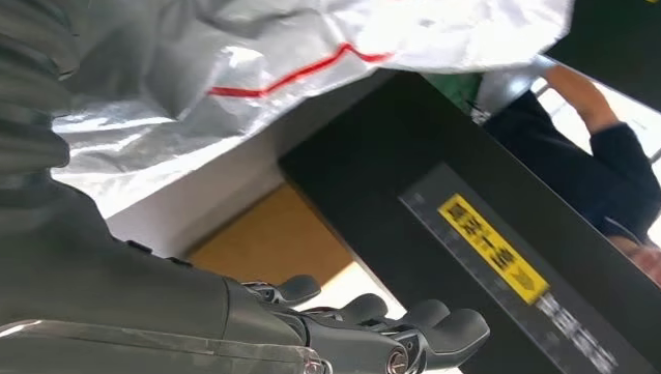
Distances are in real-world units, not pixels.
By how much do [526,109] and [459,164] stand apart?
80.2 centimetres

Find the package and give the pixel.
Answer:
(271, 36)

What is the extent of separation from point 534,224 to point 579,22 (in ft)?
0.901

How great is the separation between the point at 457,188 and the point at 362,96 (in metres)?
0.114

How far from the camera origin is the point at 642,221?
2.936 ft

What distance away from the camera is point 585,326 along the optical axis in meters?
0.290

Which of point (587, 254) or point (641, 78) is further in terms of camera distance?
point (641, 78)

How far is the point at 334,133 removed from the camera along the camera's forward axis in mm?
375

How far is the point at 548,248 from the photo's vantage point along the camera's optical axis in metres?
0.313

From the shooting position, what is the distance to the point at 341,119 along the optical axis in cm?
37.9

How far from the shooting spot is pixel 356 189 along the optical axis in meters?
0.353

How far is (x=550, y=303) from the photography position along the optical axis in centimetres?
29.9

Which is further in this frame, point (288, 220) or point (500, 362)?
point (288, 220)

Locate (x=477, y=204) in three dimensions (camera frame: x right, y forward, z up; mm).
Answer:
(113, 333, -13)

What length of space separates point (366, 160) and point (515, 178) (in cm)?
11.8

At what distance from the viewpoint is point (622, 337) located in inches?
11.17

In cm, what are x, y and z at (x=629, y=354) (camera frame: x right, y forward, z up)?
(20.1, 27.9, -11.3)

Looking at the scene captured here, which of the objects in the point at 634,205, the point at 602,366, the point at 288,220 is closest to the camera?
the point at 602,366
